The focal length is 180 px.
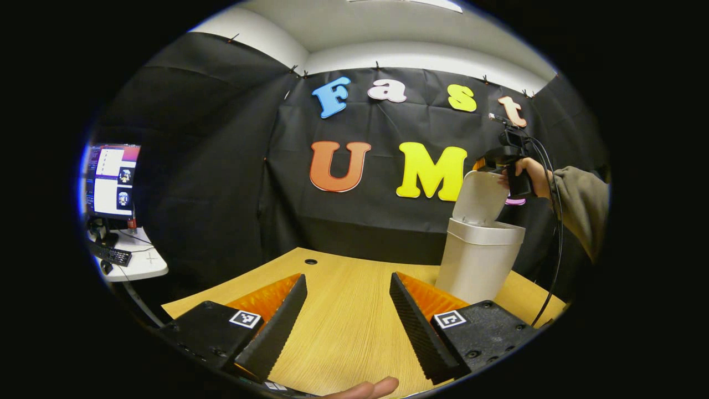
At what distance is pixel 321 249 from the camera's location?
81.0 centimetres

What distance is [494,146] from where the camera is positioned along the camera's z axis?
0.664 metres

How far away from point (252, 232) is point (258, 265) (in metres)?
0.213

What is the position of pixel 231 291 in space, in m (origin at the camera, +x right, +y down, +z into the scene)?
(-0.302, 0.253, 0.317)

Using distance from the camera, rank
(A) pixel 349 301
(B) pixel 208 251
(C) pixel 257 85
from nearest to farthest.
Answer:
(A) pixel 349 301, (B) pixel 208 251, (C) pixel 257 85

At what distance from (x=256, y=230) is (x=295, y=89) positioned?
0.989 meters

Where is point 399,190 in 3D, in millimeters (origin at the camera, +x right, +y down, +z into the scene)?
(211, -61, 760)

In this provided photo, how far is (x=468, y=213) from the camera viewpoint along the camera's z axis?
46.4cm

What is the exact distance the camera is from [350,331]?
27.3 centimetres

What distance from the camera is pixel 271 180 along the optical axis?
83.6 centimetres

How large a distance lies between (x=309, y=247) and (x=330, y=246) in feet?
0.372

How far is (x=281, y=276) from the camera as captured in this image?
0.473 meters

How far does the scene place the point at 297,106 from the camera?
2.788ft

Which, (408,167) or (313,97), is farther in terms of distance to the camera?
(313,97)

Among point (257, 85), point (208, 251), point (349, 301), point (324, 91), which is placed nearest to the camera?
point (349, 301)

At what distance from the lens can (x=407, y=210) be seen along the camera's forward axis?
741 millimetres

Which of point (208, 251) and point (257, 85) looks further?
point (257, 85)

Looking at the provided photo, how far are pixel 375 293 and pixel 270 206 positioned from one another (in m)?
0.677

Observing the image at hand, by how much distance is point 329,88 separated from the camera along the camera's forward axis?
2.759 feet

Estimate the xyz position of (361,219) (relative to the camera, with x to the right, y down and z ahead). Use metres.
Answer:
(0.045, 0.083, 0.775)

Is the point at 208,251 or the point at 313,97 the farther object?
the point at 313,97

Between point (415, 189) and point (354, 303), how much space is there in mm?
580

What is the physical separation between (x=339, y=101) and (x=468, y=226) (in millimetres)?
919
